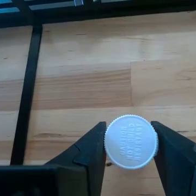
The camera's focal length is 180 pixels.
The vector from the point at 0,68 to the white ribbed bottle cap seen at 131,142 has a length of seventeen centimetres.
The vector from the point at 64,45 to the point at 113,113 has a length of nine centimetres.
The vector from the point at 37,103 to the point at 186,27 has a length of sixteen centimetres.
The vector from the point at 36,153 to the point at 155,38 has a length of sixteen centimetres.
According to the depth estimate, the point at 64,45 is nineteen centimetres from the camera.
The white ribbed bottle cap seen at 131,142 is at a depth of eight centimetres.
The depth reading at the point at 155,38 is seventeen centimetres.
